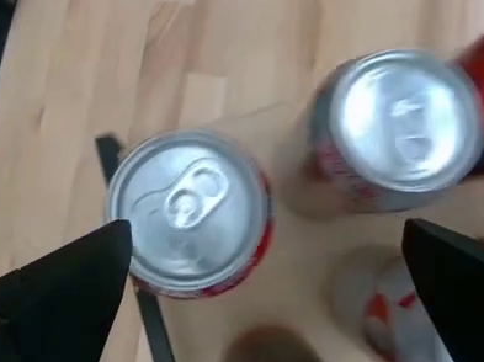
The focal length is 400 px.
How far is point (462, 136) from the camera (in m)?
0.143
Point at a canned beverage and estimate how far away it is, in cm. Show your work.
Position in the image: (190, 189)
Endpoints: (162, 135), (224, 289)
Size in pixels = √((224 − 162)² + (289 − 135)²) = 166 px
Actual size ≈ 5.6 cm
Distance = focal length × actual size ÷ size in pixels = 400 × 5.6 ÷ 166 = 13.5 cm
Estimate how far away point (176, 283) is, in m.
0.128
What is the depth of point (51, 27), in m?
0.433
